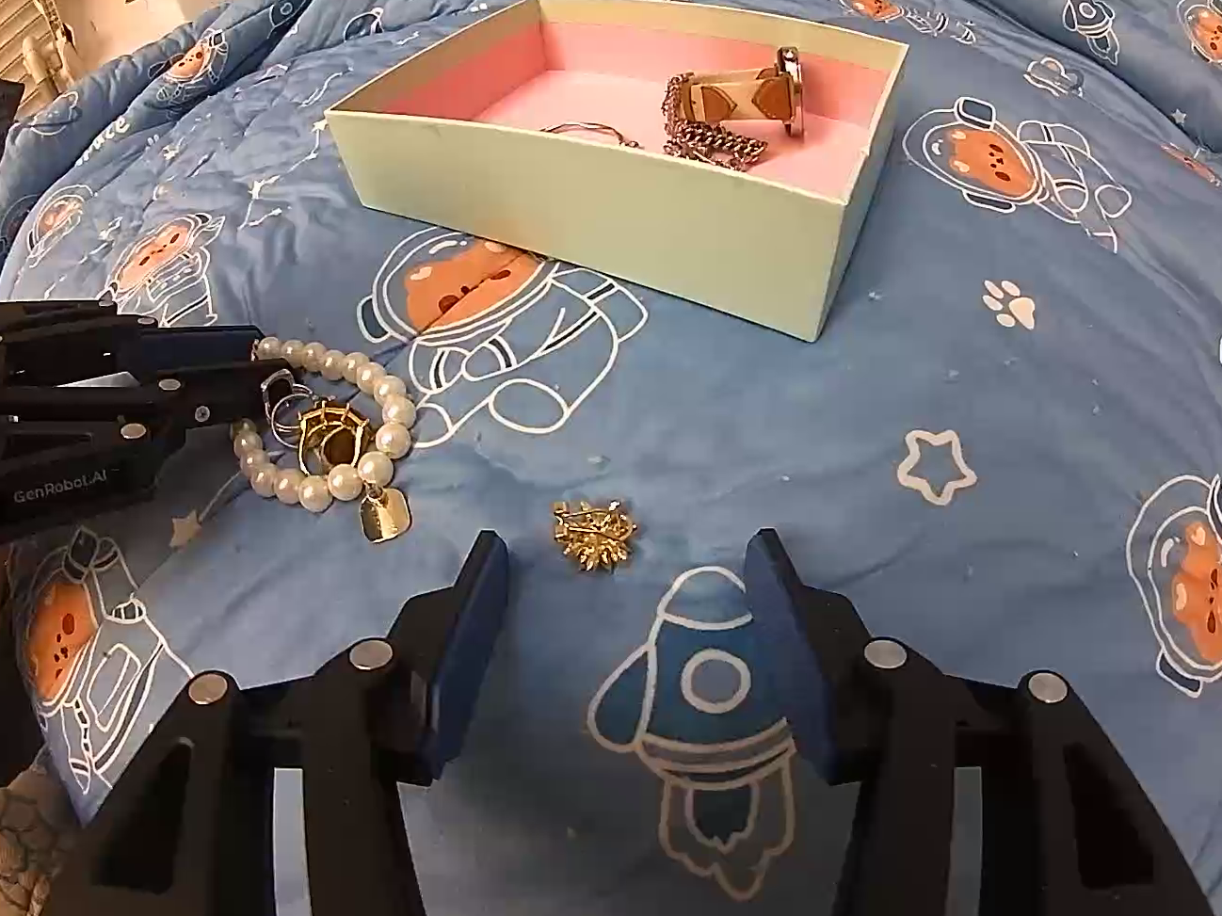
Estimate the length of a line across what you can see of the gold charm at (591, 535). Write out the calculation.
True size: about 1.8 cm
Edges: (554, 537), (633, 534)
Apparent size = sqrt((633 - 554)^2 + (537 - 534)^2) = 79 px
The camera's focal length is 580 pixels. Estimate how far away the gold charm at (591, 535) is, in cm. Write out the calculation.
Depth = focal length * true size / apparent size = 580 * 1.8 / 79 = 13.2 cm
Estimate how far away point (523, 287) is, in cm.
18.3
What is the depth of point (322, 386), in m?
0.162
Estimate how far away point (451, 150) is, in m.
0.171
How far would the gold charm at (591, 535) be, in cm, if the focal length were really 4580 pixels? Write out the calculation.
Depth = focal length * true size / apparent size = 4580 * 1.8 / 79 = 104.4 cm
